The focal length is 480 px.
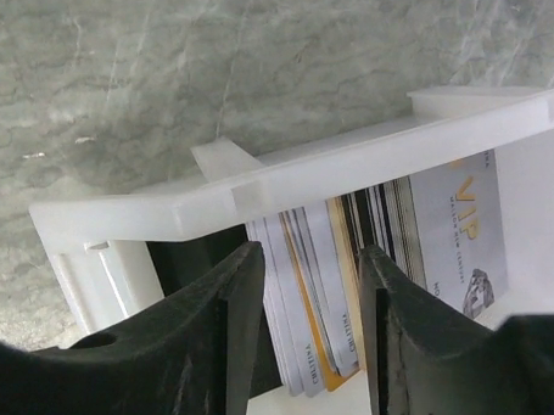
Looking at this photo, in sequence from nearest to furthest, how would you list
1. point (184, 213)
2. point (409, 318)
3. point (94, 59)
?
point (409, 318) → point (184, 213) → point (94, 59)

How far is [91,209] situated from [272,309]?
0.274 ft

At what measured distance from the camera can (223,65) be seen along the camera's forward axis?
0.178m

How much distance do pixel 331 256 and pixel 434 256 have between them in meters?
0.043

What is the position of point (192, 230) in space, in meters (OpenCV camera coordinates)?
(-0.019, 0.005, 0.111)

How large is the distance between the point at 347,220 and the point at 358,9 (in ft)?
0.274

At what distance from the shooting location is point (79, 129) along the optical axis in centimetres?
17.3

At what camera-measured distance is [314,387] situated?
19.8 cm

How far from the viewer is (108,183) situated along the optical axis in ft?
0.587

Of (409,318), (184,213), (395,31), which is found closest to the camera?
(409,318)

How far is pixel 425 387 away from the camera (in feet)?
0.209

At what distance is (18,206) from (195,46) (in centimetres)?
8.2

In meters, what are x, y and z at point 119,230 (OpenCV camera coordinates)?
(-0.038, 0.006, 0.123)

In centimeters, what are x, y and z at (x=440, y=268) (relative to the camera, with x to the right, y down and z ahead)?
(6.8, 2.5, 19.4)

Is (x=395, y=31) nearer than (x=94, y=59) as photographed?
No

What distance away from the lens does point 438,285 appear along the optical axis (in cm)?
19.6

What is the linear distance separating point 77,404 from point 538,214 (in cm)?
17.7

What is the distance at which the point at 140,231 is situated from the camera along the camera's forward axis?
118mm

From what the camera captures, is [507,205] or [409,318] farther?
[507,205]

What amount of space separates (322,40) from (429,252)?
0.095 meters

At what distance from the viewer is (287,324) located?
18.9 centimetres

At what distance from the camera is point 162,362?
2.85 inches

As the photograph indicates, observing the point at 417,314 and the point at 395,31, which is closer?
the point at 417,314
